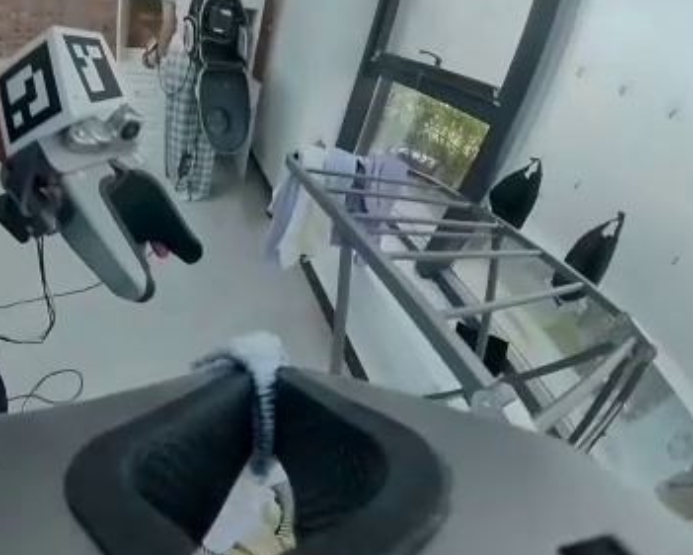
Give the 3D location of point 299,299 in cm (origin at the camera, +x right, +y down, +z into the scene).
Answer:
(-22.7, 10.9, 145.5)

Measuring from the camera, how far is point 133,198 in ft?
0.655

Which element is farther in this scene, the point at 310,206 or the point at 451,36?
the point at 451,36

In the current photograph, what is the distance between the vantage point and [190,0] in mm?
872

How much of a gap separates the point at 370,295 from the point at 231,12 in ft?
4.666

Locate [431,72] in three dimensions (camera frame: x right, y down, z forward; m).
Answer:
(0.396, -0.828, 1.081)

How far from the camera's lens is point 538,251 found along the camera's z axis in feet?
1.853

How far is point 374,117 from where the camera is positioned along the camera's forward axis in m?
1.583

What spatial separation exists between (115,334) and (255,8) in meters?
2.244

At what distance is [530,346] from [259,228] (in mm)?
1469

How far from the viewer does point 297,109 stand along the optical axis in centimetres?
155.3

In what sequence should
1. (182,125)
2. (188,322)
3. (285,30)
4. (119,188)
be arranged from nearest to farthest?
(119,188) → (188,322) → (182,125) → (285,30)

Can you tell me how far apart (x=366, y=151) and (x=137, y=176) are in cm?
168.9

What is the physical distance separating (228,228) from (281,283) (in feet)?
1.655

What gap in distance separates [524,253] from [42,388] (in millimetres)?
1393

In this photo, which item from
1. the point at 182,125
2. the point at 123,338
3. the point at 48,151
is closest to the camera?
the point at 48,151

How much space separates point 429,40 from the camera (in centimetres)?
107.9

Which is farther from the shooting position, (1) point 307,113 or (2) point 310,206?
(1) point 307,113

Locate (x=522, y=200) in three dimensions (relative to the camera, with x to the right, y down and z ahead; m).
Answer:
(0.589, -0.231, 0.940)

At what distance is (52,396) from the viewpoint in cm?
67.5

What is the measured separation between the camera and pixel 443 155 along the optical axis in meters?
1.198

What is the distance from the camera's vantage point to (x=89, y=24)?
1.108 metres
